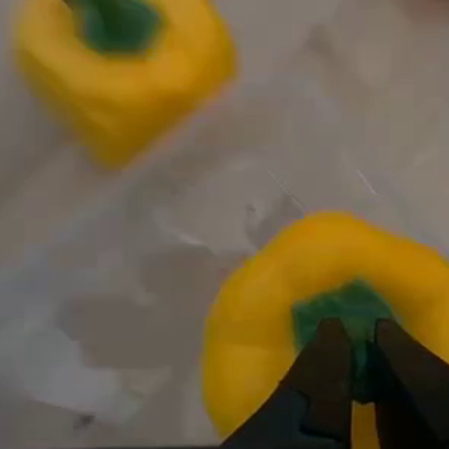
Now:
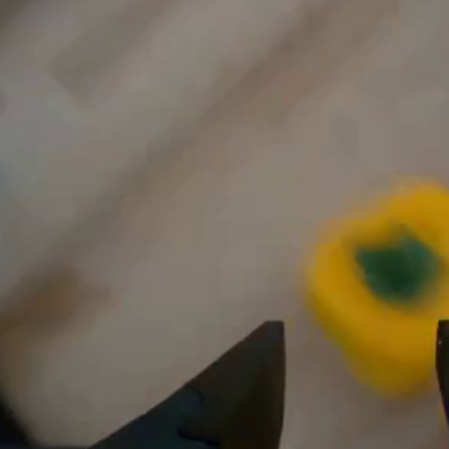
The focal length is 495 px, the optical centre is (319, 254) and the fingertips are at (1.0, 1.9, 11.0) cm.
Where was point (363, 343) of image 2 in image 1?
[73, 87]
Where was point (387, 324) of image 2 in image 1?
[103, 71]
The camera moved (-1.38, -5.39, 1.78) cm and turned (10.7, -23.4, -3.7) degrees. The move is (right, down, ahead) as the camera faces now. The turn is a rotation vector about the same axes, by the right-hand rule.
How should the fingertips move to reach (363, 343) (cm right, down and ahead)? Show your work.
Same point in image 1: (73, 87)
Lens distortion: small
Corrected for the turn = (73, 87) rotated by (-10.7, 23.4, 3.7) degrees = (305, 190)
Shift in y = 190 - 343 = -153 px
Pixels from centre = 190 - 254 = -64 px
Depth = (focal length × move down - pixels from centre × move ahead) / shift = (495 × (-5.39) - (-64) × 1.78) / (-153) = (-2668.05 - (-113.92)) / (-153) = -2554.13 / (-153) = 16.7 cm
Right of the camera = (x - centre x) × depth / focal length = (363 - 319) × 16.7 / 495 = 1.5 cm
Down from the camera = (y - centre y) × depth / focal length = (343 - 254) × 16.7 / 495 = 3.0 cm
Offset = (right, down, depth) - fingertips = (1.5, 3.0, 16.7) - (1.0, 1.9, 11.0) = (0.5, 1.1, 5.7) cm
Between the fingers? no
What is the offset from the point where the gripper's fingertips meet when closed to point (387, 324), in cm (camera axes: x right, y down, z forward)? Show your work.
Same point in image 1: (103, 71)
Lens distortion: small
Corrected for the turn = (103, 71) rotated by (-10.7, 23.4, 3.7) degrees = (330, 176)
Shift in y = 176 - 324 = -148 px
Pixels from centre = 176 - 254 = -78 px
Depth = (focal length × move down - pixels from centre × move ahead) / shift = (495 × (-5.39) - (-78) × 1.78) / (-148) = (-2668.05 - (-138.84)) / (-148) = -2529.21 / (-148) = 17.1 cm
Right of the camera = (x - centre x) × depth / focal length = (387 - 319) × 17.1 / 495 = 2.3 cm
Down from the camera = (y - centre y) × depth / focal length = (324 - 254) × 17.1 / 495 = 2.4 cm
Offset = (right, down, depth) - fingertips = (2.3, 2.4, 17.1) - (1.0, 1.9, 11.0) = (1.3, 0.5, 6.1) cm
Between the fingers? no
